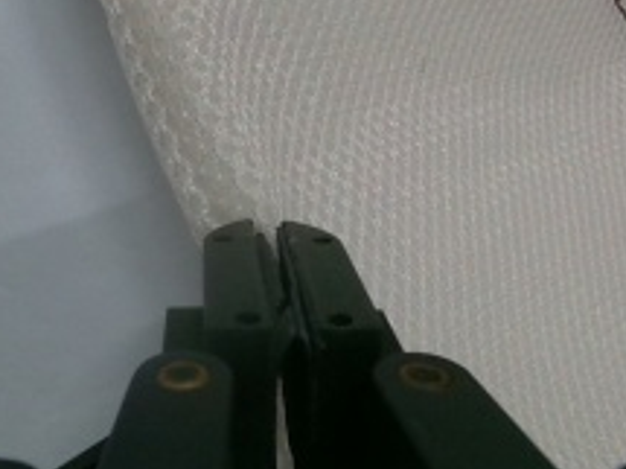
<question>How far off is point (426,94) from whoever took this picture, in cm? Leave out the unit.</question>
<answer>17.6</answer>
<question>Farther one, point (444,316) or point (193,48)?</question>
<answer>point (444,316)</answer>
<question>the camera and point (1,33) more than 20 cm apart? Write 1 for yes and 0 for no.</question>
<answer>0</answer>
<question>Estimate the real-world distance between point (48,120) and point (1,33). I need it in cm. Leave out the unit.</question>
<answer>2.3</answer>
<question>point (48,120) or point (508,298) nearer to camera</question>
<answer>point (48,120)</answer>
